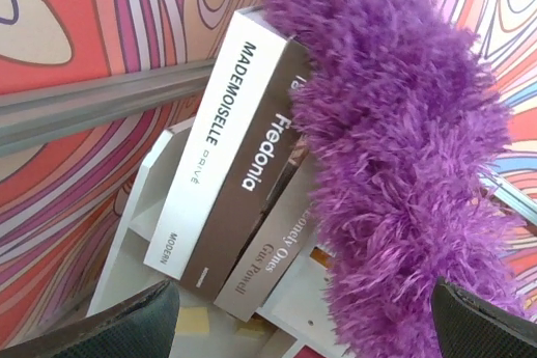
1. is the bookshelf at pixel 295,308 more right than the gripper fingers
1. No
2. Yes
1
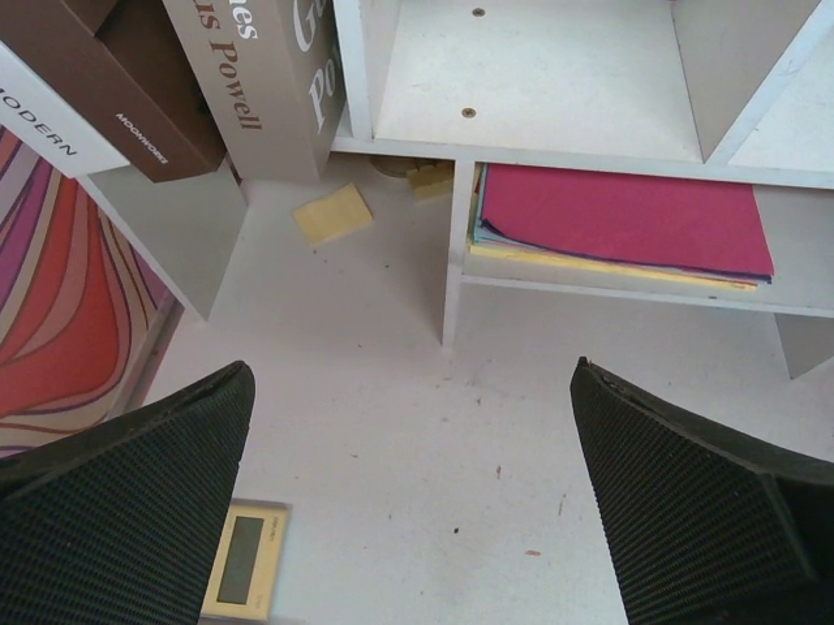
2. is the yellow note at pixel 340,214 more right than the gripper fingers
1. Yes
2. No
2
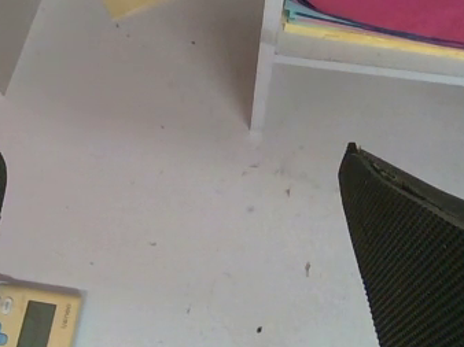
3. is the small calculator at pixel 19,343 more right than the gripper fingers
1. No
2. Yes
1
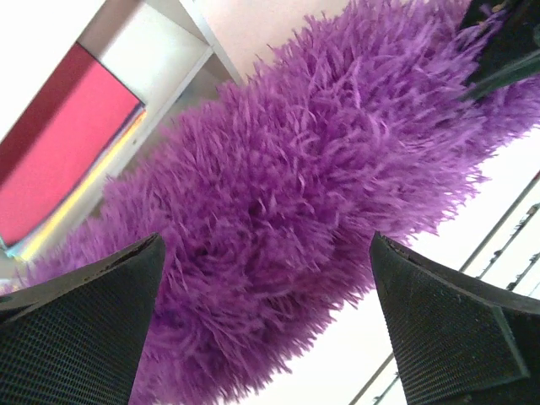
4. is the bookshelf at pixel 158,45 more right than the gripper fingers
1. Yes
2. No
2
